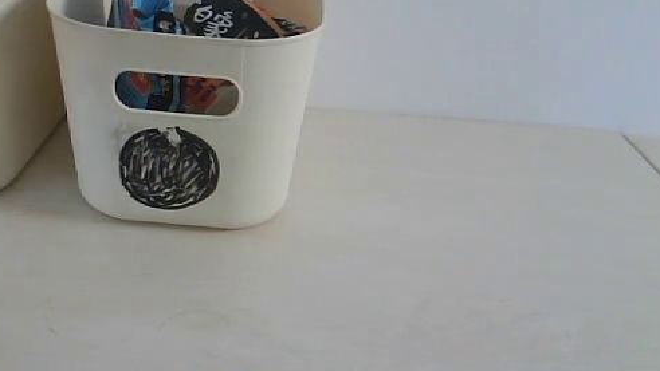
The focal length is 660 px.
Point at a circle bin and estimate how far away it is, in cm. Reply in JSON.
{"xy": [240, 150], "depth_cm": 43.0}
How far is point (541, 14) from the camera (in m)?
0.59
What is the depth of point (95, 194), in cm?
46.9
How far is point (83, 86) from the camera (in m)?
0.41
